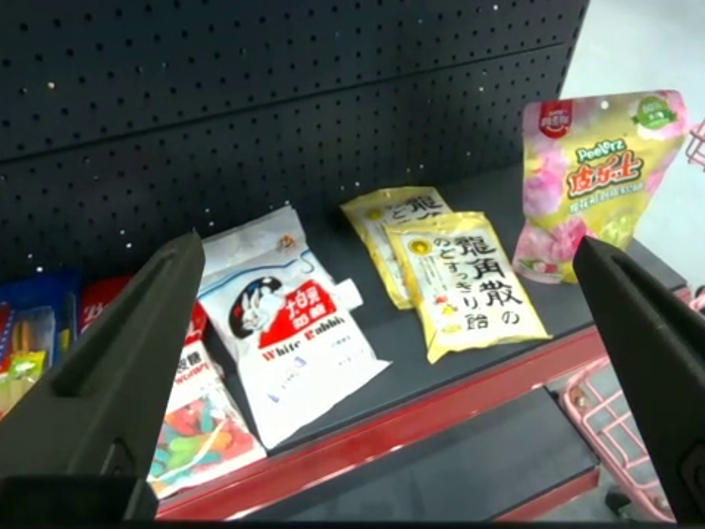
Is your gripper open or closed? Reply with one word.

Open

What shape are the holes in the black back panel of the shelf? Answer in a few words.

Small and round

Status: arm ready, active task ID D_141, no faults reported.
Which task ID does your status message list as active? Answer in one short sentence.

The active task ID is D_141.

Camera-to-bags seen at [476, 279] range in m? Answer in JSON.

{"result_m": 0.525}

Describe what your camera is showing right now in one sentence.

Several bags of candy and other packaged goods sit on a dark store shelf with a red front edge and a black perforated back panel, seen between two dark gripper fingers.

